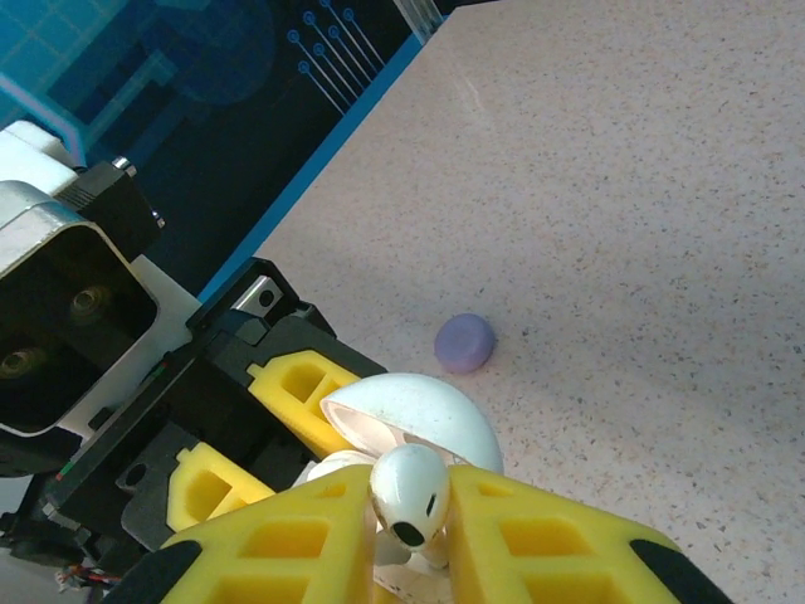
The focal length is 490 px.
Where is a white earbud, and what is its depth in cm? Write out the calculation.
Pixel: (409, 483)
Edges: (410, 444), (410, 550)
Span in pixels = 550 - 444 = 106 px
True span: about 1.6 cm
Depth = focal length * true span / span in pixels = 490 * 1.6 / 106 = 7.4 cm
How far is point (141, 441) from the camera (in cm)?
13.5
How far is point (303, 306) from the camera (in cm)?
18.0
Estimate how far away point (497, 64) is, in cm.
61.1
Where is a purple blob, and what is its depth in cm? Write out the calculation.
Pixel: (466, 339)
Edges: (442, 365), (486, 321)
Span in pixels = sqrt((486 - 442)^2 + (365 - 321)^2) = 62 px
True span: about 5.0 cm
Depth = focal length * true span / span in pixels = 490 * 5.0 / 62 = 39.5 cm
